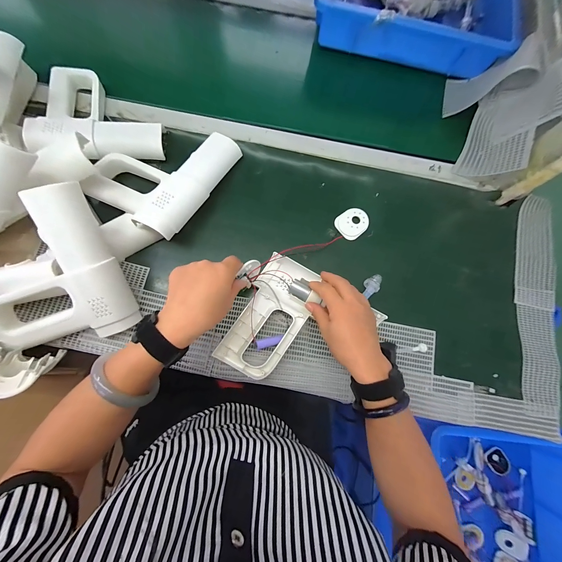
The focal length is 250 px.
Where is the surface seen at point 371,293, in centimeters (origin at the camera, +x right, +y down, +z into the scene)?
(14.0, 1.9, 39.3)

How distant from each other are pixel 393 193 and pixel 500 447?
690mm

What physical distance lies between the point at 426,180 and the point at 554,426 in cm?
44.2

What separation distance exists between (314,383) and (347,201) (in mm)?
323

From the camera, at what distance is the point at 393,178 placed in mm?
464

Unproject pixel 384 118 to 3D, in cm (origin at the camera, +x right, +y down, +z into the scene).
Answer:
(25.4, -39.9, 62.3)

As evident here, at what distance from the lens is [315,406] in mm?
523

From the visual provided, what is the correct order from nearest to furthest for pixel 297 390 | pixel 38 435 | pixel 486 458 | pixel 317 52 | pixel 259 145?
pixel 38 435 < pixel 297 390 < pixel 259 145 < pixel 317 52 < pixel 486 458

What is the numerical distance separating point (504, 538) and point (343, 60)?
45.22 inches

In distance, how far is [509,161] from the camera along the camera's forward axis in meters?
0.417

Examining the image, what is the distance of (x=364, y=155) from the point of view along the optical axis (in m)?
0.467

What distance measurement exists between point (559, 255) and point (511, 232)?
5.029ft

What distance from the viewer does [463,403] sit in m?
0.392

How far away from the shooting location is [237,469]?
263 millimetres

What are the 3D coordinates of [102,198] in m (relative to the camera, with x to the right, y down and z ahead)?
(-0.289, -0.133, 0.411)

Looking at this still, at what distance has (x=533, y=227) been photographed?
1.501 feet

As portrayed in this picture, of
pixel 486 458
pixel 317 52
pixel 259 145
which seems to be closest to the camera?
pixel 259 145

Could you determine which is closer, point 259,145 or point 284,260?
point 284,260

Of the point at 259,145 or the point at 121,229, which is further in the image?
the point at 259,145

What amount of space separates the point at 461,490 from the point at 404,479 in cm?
51.2

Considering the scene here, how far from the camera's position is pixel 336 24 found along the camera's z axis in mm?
474

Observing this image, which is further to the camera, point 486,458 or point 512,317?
point 486,458

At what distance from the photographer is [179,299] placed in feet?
0.913
